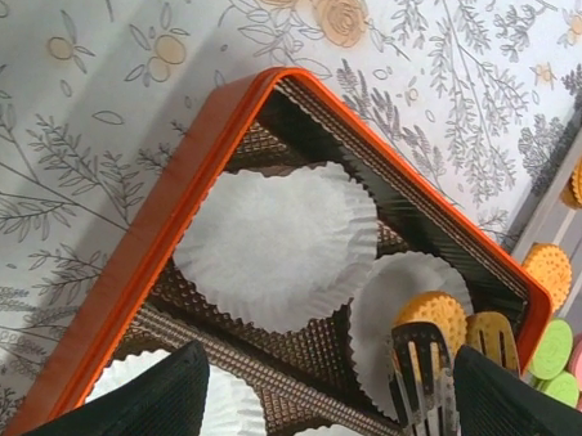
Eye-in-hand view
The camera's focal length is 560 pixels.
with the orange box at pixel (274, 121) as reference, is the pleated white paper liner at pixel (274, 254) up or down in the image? Down
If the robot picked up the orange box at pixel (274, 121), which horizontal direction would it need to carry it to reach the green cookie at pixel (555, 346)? Right
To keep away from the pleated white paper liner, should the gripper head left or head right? Right
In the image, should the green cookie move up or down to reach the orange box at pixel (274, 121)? Up
